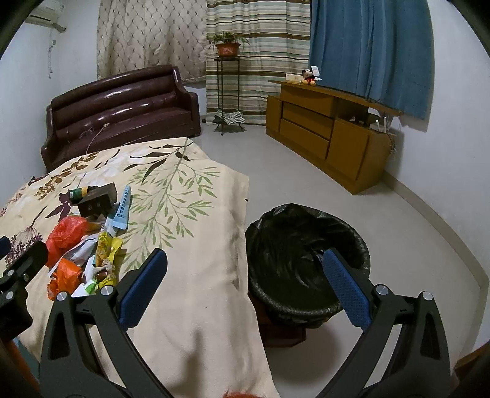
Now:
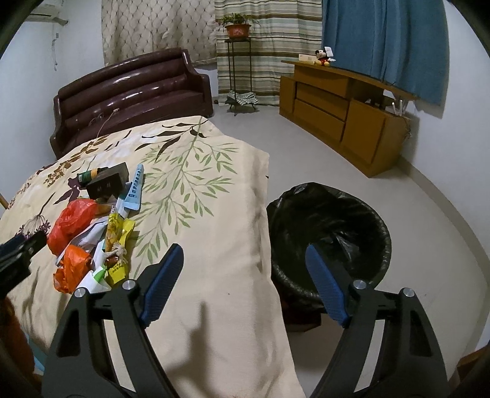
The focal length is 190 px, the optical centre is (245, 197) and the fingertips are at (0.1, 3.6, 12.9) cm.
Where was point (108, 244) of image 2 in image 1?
[98, 259]
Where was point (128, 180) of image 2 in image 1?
[116, 201]
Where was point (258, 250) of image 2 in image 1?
[234, 269]
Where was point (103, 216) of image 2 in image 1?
[93, 233]
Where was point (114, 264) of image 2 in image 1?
[104, 278]
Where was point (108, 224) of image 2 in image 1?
[98, 241]
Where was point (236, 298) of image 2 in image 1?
[213, 312]
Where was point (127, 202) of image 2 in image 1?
[116, 221]
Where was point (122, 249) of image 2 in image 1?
[111, 264]
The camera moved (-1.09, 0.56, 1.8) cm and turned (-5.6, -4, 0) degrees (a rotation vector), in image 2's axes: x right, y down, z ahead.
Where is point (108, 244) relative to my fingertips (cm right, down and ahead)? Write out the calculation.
In image 1: (98, 259)
Lens distortion: too large to triangulate
Estimated depth ≈ 14.9 cm
Right of the camera ≈ -13.7 cm
Down from the camera ≈ 4.7 cm
From the fingertips = (right, down, depth) − fingertips = (-13.7, 4.7, 14.9) − (0.1, 3.6, 12.9) = (-13.8, 1.1, 2.0) cm
Between the fingers? no
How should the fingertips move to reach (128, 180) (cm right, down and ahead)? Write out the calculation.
In image 1: (116, 201)
Lens distortion: too large to triangulate
Estimated depth ≈ 25.0 cm
Right of the camera ≈ -18.0 cm
Down from the camera ≈ -2.6 cm
From the fingertips = (right, down, depth) − fingertips = (-18.0, -2.6, 25.0) − (0.1, 3.6, 12.9) = (-18.1, -6.2, 12.1) cm
Between the fingers? no
